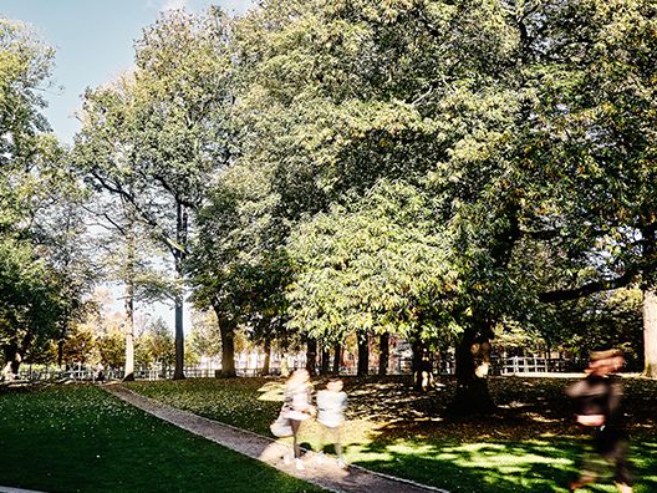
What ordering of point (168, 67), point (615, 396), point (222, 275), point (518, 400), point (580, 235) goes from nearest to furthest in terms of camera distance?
point (615, 396)
point (580, 235)
point (518, 400)
point (222, 275)
point (168, 67)

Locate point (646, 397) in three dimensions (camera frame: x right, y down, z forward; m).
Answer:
(11.36, 5.42, 20.12)

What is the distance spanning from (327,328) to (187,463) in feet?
14.5

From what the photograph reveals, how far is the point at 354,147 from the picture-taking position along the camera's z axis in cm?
1601

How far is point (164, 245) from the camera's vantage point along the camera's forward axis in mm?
38895

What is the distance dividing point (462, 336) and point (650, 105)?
7335 millimetres

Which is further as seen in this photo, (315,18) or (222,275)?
(222,275)

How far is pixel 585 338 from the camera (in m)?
36.2

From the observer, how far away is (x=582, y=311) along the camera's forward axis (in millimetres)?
30205

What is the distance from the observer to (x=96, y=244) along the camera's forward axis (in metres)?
41.9

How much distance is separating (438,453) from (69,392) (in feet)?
81.8

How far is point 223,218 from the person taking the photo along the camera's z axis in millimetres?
31705

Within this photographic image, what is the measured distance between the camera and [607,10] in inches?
535

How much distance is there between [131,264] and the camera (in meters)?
37.9

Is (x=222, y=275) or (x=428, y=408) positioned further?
(x=222, y=275)

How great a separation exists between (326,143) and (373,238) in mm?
5202

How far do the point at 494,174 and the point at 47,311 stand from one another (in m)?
29.7

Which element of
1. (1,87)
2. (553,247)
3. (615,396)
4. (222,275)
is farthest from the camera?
(1,87)

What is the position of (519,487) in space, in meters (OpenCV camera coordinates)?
(3.03, 3.84, 8.81)

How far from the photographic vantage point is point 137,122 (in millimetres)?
36107

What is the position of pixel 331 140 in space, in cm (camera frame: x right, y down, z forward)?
(8, -321, 1636)

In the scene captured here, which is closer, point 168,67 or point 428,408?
point 428,408

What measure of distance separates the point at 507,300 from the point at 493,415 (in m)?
5.32
